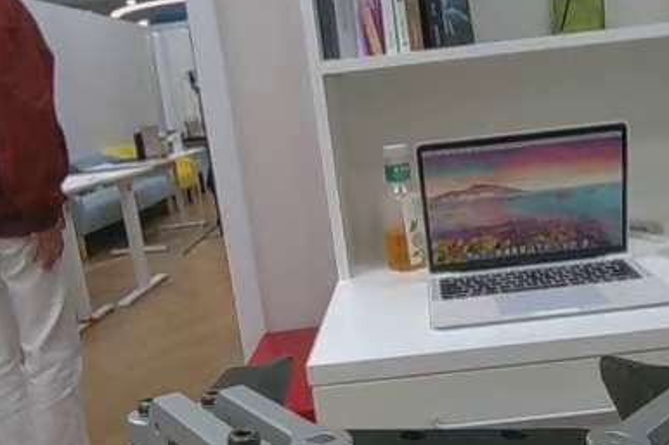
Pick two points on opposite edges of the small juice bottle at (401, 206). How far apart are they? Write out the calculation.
Real size ≈ 20.2 cm
Edges: (398, 146), (406, 270)
Size in the image = √((406 - 398)² + (270 - 146)²) = 124 px
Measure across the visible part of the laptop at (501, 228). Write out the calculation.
Real size ≈ 29.6 cm
Edges: (427, 237), (626, 215)
Size in the image = √((626 - 427)² + (237 - 215)²) = 200 px
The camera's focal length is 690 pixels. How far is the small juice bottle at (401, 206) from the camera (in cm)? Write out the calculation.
Depth = focal length · real size / size in the image = 690 · 20.2 / 124 = 112.4 cm
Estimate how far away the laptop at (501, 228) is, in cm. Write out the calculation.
Depth = focal length · real size / size in the image = 690 · 29.6 / 200 = 102.1 cm
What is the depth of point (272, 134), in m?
1.31
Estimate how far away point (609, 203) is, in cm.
99.9
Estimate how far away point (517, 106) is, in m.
1.29
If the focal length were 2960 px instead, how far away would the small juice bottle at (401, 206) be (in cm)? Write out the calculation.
Depth = focal length · real size / size in the image = 2960 · 20.2 / 124 = 482.2 cm
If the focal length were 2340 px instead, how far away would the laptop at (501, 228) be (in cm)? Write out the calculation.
Depth = focal length · real size / size in the image = 2340 · 29.6 / 200 = 346.3 cm
